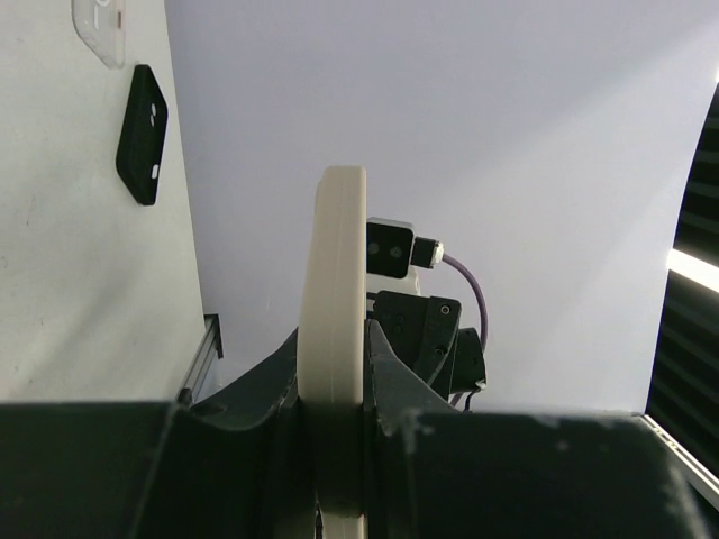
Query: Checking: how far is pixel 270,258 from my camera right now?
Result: 30.7 in.
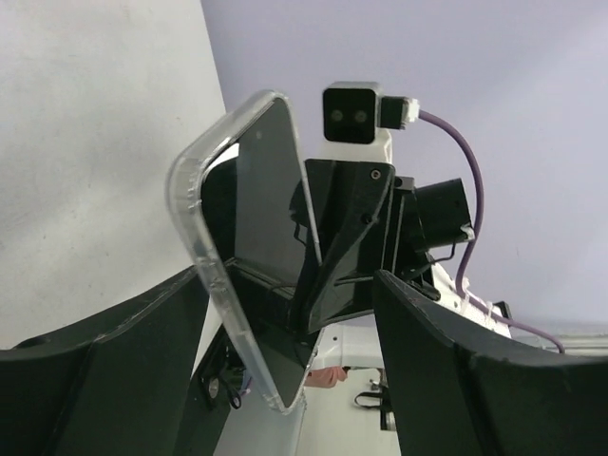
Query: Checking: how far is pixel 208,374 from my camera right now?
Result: 21.2 in.
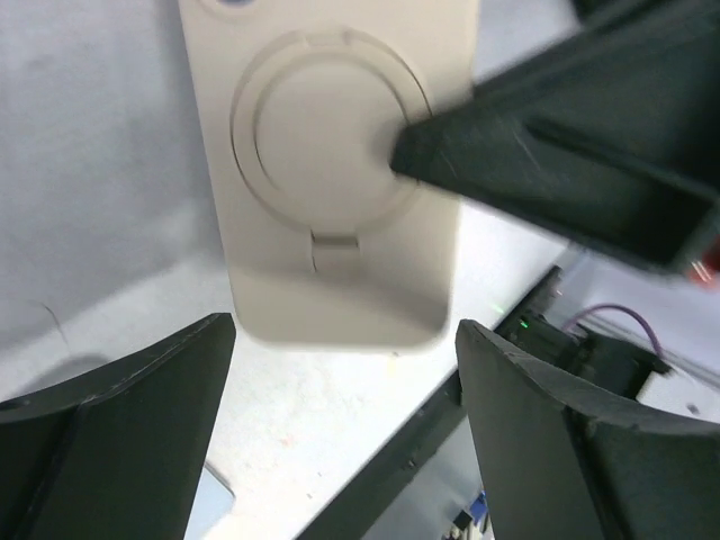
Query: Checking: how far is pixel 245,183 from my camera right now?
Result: 5.0 in.
